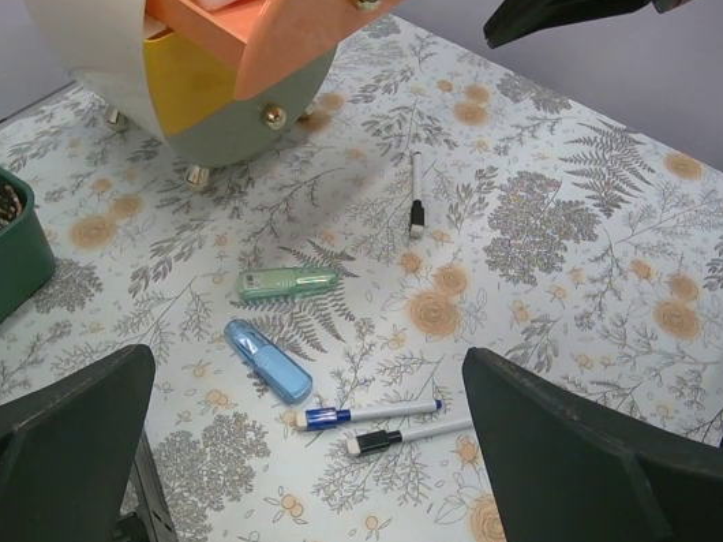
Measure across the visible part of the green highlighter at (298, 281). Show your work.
Real span ≈ 8.6 cm
Endpoints: (237, 286), (338, 278)
Span in the image = √((338 − 237)² + (286 − 278)²) = 101 px
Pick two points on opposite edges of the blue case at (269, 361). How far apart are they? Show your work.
Real span ≈ 8.8 cm
Endpoints: (230, 322), (306, 398)
Span in the image = √((306 − 230)² + (398 − 322)²) = 107 px
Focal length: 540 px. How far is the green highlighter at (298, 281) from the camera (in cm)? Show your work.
Distance from the camera = focal length × real span / span in the image = 540 × 8.6 / 101 = 46.0 cm
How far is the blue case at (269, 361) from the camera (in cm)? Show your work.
Distance from the camera = focal length × real span / span in the image = 540 × 8.8 / 107 = 44.4 cm
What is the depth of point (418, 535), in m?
0.360
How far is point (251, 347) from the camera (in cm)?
41.7
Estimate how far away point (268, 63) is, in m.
0.331
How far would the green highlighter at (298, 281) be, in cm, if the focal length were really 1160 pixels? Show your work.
Distance from the camera = focal length × real span / span in the image = 1160 × 8.6 / 101 = 98.8 cm
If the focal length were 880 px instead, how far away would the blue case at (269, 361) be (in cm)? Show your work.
Distance from the camera = focal length × real span / span in the image = 880 × 8.8 / 107 = 72.4 cm
